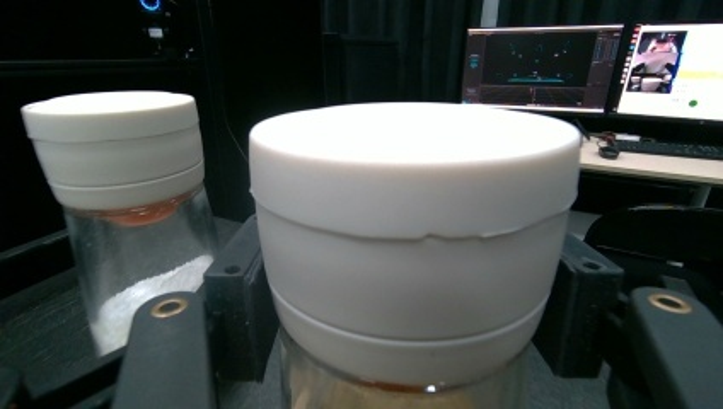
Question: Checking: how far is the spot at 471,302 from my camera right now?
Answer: The distance between the lens and the spot at 471,302 is 5.6cm.

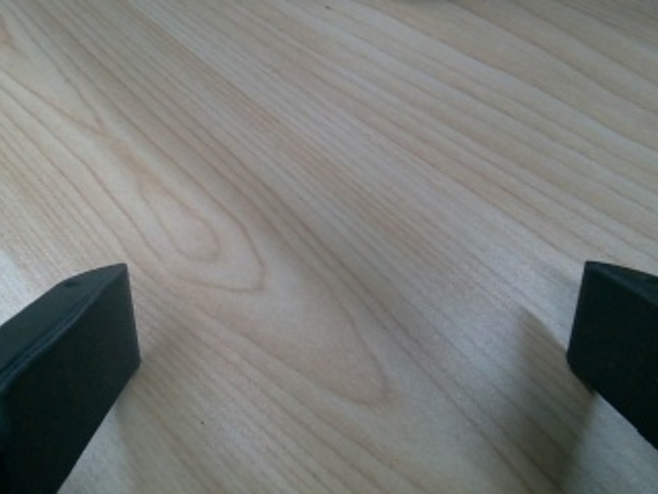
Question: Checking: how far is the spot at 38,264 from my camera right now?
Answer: The distance between the lens and the spot at 38,264 is 13.1cm.

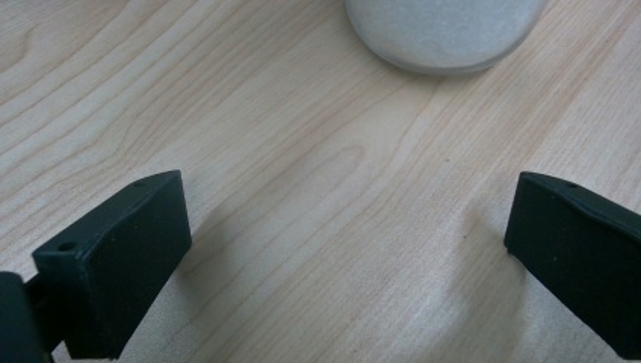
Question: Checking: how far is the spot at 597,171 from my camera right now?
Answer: The distance between the lens and the spot at 597,171 is 13.7cm.

